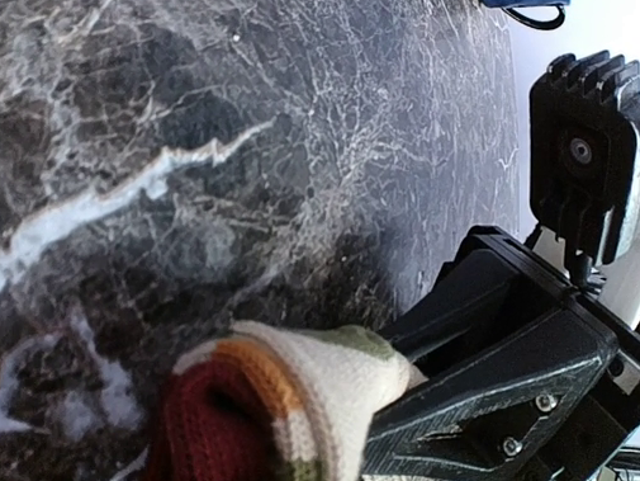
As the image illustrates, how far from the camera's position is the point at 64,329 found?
0.195 ft

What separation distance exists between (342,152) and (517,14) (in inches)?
14.51

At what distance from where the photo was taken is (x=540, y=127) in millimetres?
108

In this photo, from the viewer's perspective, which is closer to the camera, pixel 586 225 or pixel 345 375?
pixel 345 375

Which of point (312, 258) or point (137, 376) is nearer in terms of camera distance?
point (137, 376)

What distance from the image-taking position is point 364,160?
0.471ft

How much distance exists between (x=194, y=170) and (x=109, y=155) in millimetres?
19

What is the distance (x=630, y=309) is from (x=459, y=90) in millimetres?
180

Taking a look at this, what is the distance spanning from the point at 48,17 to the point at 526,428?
0.155 meters

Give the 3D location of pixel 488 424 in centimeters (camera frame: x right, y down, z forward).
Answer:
(5.5, 5.9, 12.6)

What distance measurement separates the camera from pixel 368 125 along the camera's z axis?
146 mm

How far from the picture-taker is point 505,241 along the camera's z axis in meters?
0.159

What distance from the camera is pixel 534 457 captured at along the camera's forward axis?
0.127m

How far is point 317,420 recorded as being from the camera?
57mm

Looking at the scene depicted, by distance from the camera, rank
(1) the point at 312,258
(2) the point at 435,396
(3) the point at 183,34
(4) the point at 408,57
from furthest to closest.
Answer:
1. (4) the point at 408,57
2. (1) the point at 312,258
3. (2) the point at 435,396
4. (3) the point at 183,34

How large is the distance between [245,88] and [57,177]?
48 mm

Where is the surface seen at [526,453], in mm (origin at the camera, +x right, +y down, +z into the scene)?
(70, 71, 123)

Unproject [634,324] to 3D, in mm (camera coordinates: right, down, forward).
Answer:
(111, 30, 125)

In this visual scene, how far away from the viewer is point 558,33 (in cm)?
55.9

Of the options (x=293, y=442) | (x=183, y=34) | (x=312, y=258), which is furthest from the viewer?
(x=312, y=258)

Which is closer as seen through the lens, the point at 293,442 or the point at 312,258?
the point at 293,442

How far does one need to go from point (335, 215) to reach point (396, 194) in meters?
0.049

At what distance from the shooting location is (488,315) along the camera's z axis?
13.1 centimetres
